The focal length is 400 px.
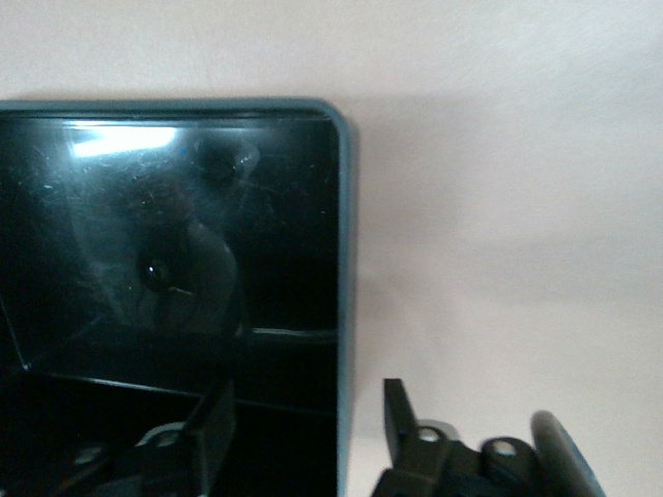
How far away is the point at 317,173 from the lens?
24.5 centimetres

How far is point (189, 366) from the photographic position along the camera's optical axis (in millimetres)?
318

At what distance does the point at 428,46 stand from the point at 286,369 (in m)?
0.235

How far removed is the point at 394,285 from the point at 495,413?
0.126 m

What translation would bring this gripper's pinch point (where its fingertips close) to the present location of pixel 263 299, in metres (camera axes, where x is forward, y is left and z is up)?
(0.120, 0.039, 0.025)

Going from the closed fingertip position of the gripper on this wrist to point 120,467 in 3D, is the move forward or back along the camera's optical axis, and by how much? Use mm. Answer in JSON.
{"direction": "back", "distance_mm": 56}

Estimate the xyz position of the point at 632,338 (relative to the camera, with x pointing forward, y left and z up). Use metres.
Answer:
(0.259, -0.195, -0.057)

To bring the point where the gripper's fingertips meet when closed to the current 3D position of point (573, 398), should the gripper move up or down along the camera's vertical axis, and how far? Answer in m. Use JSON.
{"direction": "down", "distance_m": 0.045}

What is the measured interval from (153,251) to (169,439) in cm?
20.3

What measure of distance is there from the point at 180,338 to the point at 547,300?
0.267 m

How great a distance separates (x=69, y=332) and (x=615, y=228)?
0.410 metres

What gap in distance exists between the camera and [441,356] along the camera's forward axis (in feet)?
0.948

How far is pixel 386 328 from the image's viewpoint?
29.0cm

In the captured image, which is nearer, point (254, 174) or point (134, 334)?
point (254, 174)

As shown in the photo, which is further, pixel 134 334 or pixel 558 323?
pixel 134 334

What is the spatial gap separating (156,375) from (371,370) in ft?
0.577

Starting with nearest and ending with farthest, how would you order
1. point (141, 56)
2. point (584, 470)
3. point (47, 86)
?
point (584, 470) → point (141, 56) → point (47, 86)

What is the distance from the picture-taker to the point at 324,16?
231mm

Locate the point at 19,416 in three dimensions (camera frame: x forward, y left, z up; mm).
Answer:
(310, 245, -130)

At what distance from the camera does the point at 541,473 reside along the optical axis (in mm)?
95

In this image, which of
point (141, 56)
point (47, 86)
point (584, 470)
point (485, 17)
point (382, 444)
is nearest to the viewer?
point (584, 470)

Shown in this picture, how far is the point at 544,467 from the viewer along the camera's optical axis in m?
0.098

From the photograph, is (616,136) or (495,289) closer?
(616,136)

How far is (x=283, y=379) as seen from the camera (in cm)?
30.2

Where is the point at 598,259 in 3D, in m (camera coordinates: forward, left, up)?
(0.247, -0.164, -0.006)

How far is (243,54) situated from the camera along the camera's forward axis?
24.6 centimetres

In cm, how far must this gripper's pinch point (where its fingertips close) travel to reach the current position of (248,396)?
17.0
